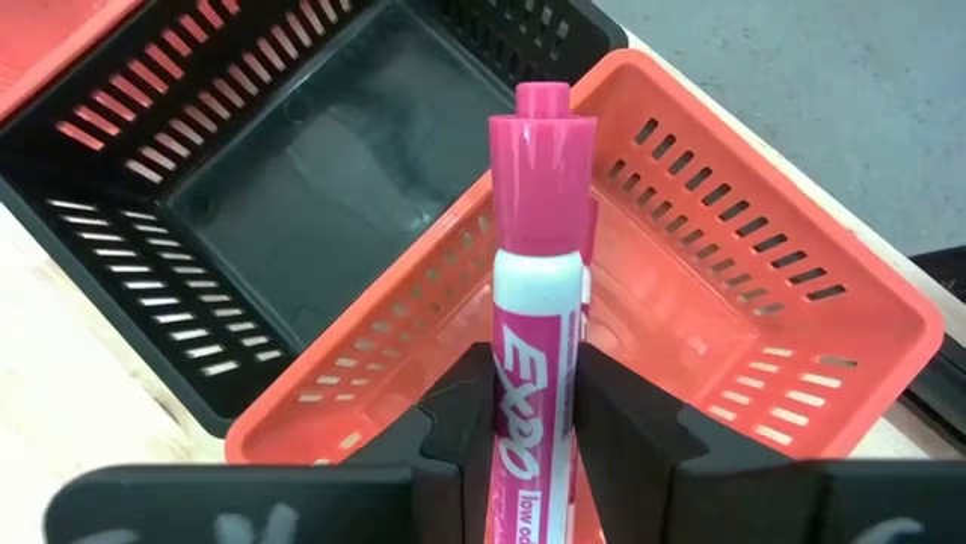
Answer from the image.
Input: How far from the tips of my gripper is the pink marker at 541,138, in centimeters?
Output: That's about 5.1 centimeters.
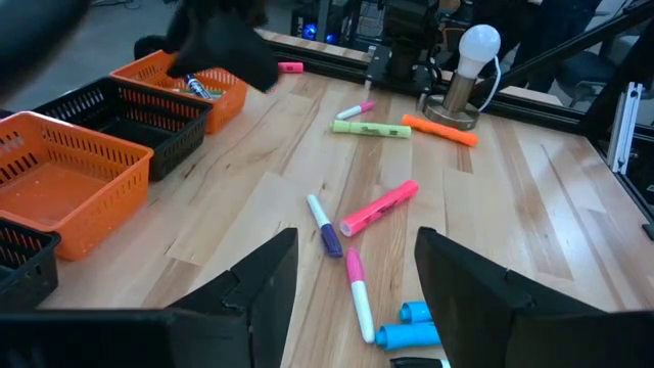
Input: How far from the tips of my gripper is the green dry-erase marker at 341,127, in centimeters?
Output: That's about 39.5 centimeters.
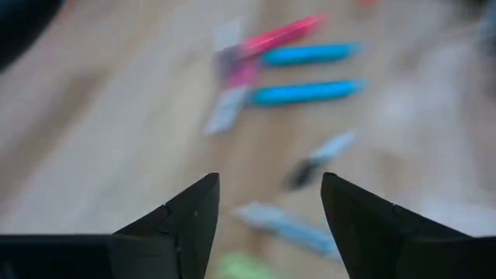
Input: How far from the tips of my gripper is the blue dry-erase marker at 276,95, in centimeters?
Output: That's about 14.8 centimeters.
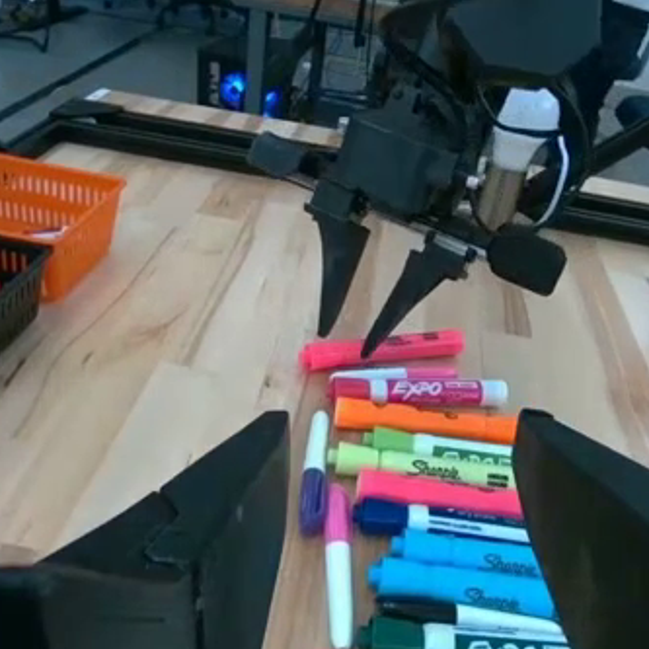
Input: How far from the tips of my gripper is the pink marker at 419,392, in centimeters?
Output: That's about 29.8 centimeters.
